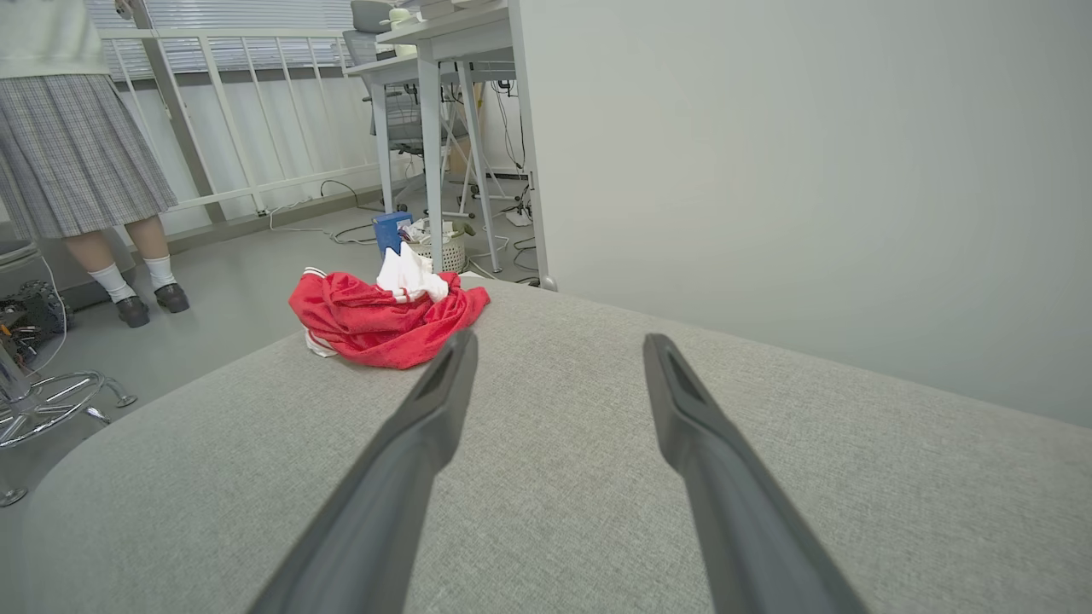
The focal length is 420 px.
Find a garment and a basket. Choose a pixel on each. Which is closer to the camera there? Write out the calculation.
Garment: at (388, 333), depth ≈ 39.4 cm
Basket: at (456, 248), depth ≈ 161.1 cm
Compare the depths: 39.4 < 161.1
Answer: garment
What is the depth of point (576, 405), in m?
0.310
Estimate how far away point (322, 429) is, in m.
0.324
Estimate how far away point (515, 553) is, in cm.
21.4
